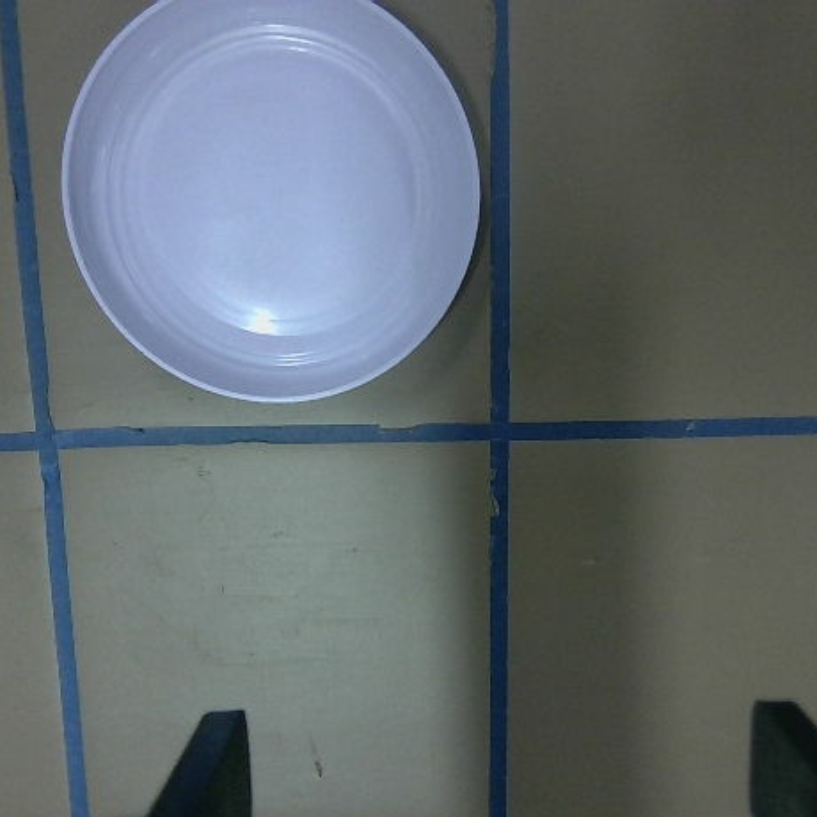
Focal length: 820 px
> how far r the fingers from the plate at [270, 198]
Around 32.4 centimetres to the plate at [270, 198].
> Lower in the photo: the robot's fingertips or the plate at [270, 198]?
In the photo, the robot's fingertips appear lower than the plate at [270, 198].
